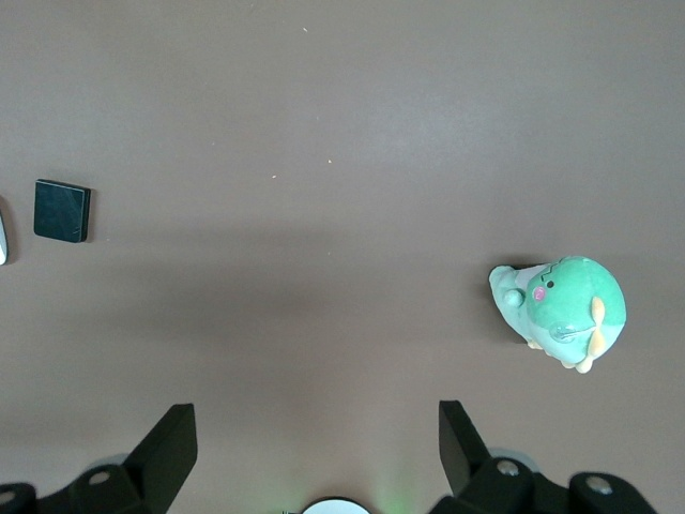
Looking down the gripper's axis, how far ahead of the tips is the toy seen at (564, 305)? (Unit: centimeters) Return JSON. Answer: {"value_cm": 29}
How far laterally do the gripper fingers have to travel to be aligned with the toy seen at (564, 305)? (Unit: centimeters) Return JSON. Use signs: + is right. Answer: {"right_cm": 26}
